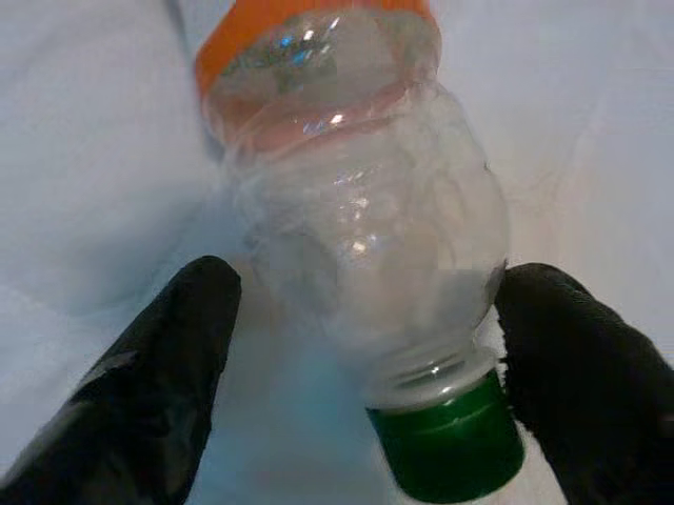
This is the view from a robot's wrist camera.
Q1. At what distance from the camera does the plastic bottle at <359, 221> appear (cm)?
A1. about 8.2 cm

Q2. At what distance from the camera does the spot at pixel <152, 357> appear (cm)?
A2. about 6.4 cm

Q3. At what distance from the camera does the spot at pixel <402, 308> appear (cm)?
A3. about 8.1 cm

